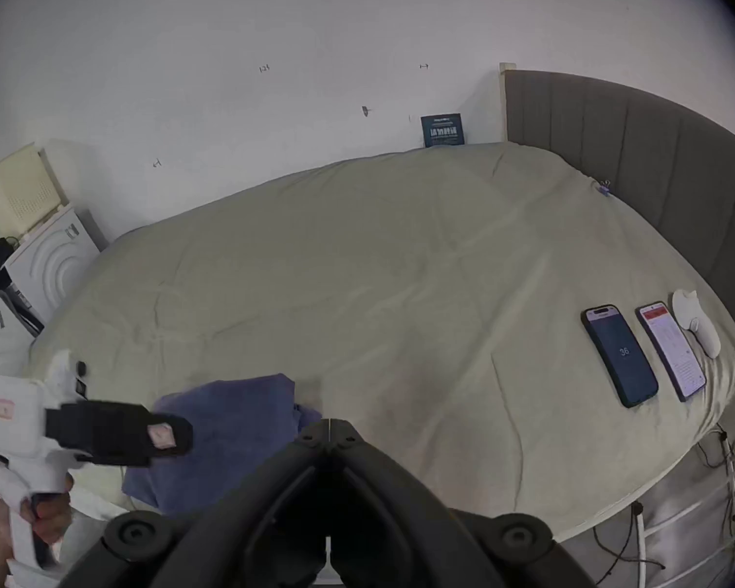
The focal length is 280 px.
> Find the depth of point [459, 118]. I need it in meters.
0.989 m.
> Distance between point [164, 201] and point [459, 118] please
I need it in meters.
1.422 m.
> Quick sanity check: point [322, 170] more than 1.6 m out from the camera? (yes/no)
No.
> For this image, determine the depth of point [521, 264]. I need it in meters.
0.401 m.
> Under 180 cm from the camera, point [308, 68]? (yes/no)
Yes.
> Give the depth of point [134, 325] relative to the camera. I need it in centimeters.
44.7 cm.
